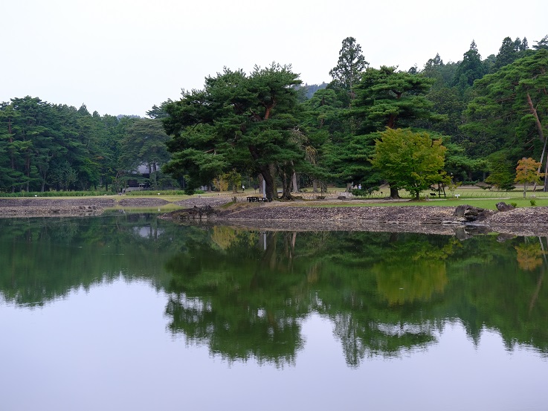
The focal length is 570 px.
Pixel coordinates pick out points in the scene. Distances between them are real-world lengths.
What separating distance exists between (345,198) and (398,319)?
34116mm

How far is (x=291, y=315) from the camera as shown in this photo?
1292 centimetres

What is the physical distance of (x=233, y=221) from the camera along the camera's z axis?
144 ft

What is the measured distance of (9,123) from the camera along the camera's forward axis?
7805 centimetres

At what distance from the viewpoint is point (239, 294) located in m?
15.2

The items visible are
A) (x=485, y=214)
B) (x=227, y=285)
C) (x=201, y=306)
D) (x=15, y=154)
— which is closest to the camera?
(x=201, y=306)

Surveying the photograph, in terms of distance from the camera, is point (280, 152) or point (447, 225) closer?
point (447, 225)

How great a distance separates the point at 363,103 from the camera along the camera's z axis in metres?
47.5

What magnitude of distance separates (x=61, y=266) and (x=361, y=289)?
11722 mm

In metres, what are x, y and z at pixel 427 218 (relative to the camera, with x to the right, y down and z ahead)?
(9.87, 0.86, 36.30)

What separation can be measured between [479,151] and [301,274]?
52.6 meters

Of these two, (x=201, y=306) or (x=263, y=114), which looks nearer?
(x=201, y=306)

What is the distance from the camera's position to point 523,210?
33404mm

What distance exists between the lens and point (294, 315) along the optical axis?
1293 centimetres

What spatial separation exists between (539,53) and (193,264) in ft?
153

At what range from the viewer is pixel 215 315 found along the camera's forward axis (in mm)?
12990

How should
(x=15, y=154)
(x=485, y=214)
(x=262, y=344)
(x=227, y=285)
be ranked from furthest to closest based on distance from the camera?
(x=15, y=154) → (x=485, y=214) → (x=227, y=285) → (x=262, y=344)

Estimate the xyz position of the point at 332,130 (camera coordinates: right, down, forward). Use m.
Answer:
(6.59, -8.43, 63.54)

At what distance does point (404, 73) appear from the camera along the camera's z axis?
4611 cm

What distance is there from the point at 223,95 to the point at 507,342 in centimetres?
3535

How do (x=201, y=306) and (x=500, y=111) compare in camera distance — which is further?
(x=500, y=111)

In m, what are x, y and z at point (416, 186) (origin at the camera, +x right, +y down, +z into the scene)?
(10.38, -1.36, 41.40)

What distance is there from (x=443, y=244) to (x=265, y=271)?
32.3ft
